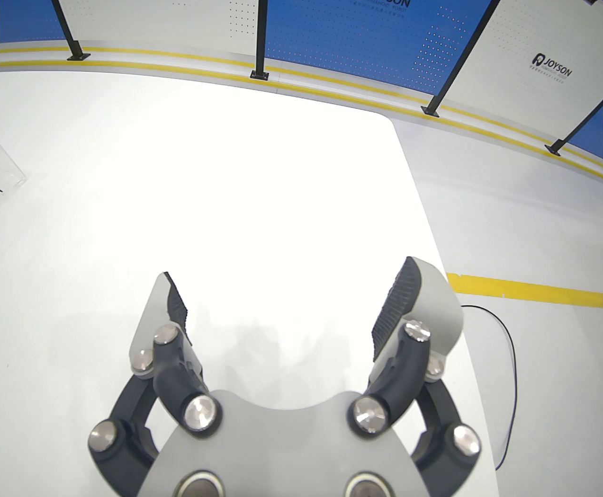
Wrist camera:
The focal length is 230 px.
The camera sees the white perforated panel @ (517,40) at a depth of 1.54 m.
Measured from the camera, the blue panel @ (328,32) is 1.48 m away.
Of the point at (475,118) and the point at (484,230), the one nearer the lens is the point at (484,230).
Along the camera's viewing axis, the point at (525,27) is 1.46 m out.
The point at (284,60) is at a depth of 1.61 m.
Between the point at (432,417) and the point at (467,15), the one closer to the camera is the point at (432,417).
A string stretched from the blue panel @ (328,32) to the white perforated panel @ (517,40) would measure 1.44 m.
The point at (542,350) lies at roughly 1.01 m from the camera.
